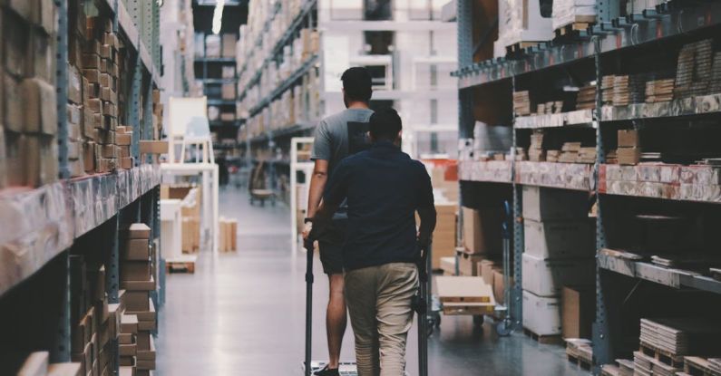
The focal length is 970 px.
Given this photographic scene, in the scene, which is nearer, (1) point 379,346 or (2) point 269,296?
(1) point 379,346

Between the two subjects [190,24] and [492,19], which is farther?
[190,24]

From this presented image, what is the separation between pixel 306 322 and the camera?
18.1 feet

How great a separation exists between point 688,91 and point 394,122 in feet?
5.68

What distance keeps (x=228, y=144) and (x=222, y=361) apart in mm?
42430

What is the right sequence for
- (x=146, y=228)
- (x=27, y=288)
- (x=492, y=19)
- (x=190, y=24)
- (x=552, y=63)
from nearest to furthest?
1. (x=27, y=288)
2. (x=146, y=228)
3. (x=552, y=63)
4. (x=492, y=19)
5. (x=190, y=24)

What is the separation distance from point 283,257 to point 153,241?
6030 millimetres

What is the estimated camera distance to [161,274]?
29.5 ft

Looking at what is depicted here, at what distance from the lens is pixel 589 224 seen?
7.39 meters

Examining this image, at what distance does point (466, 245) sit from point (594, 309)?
2.38 m

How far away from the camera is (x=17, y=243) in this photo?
6.52ft

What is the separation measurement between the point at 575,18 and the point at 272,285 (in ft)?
17.8

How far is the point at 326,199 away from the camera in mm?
4629

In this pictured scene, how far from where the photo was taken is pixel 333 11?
16359 millimetres

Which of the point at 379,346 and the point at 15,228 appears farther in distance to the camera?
the point at 379,346

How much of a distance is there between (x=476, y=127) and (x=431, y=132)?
7182 millimetres

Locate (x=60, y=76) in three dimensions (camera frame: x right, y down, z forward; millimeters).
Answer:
(-807, -300, 2619)

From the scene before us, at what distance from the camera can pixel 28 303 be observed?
2.82 meters

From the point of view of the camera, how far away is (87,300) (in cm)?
391

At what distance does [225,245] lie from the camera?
47.7ft

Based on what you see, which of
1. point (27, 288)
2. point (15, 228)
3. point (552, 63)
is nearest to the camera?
point (15, 228)

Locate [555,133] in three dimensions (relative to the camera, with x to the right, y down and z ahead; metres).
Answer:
(1.52, -0.42, 7.58)

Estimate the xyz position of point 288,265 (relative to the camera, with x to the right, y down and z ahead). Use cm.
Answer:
(-93, 100, 1262)
